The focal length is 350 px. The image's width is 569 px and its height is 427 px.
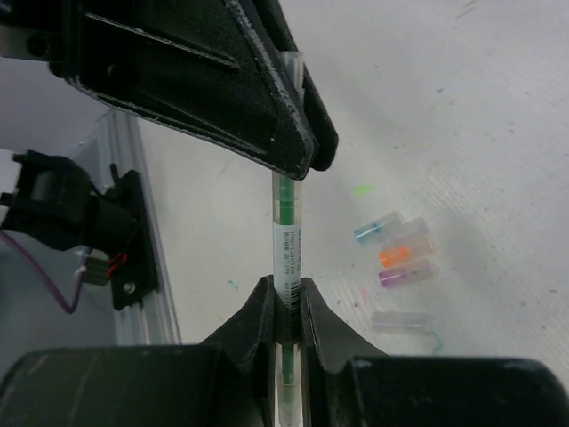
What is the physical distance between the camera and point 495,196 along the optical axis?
25.9 cm

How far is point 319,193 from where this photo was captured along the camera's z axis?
0.340 metres

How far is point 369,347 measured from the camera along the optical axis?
0.077m

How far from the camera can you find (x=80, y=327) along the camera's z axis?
45.7cm

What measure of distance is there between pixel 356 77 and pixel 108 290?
0.399 metres

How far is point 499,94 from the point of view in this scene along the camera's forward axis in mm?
283

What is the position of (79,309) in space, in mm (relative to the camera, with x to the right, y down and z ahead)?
(-289, 123, 472)

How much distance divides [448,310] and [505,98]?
0.177 metres

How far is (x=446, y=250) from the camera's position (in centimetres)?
26.4

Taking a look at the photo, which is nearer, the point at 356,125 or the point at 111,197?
the point at 356,125

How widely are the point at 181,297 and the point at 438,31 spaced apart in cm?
37.9

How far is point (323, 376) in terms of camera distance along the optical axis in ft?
0.138

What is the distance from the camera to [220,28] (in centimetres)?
10.1

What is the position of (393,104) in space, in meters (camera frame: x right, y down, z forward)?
(0.097, -0.109, 0.331)

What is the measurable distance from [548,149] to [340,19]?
0.274m

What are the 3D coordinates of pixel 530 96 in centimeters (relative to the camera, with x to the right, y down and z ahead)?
(18.7, -9.6, 27.0)

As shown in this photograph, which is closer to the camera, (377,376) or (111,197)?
(377,376)

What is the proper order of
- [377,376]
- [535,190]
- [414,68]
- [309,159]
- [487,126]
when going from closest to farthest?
[377,376] → [309,159] → [535,190] → [487,126] → [414,68]

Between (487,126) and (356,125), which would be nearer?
(487,126)

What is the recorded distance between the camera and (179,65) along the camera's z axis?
0.109m

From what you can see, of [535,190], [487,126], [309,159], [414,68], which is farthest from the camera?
[414,68]

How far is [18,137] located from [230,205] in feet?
1.615
